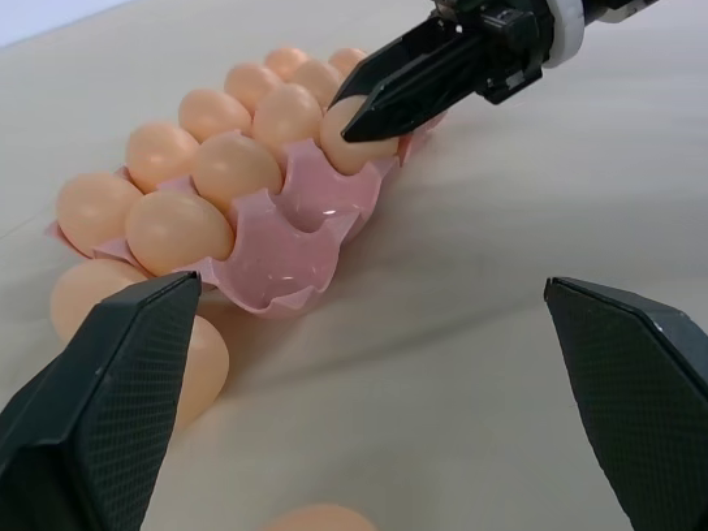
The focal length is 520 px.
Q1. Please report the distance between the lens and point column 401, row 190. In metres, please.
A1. 0.285

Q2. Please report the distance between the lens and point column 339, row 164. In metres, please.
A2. 0.239

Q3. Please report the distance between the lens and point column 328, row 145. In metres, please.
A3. 0.237

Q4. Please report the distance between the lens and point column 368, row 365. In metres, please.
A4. 0.202

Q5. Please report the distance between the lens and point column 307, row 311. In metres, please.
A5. 0.224

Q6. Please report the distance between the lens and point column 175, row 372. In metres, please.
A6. 0.087

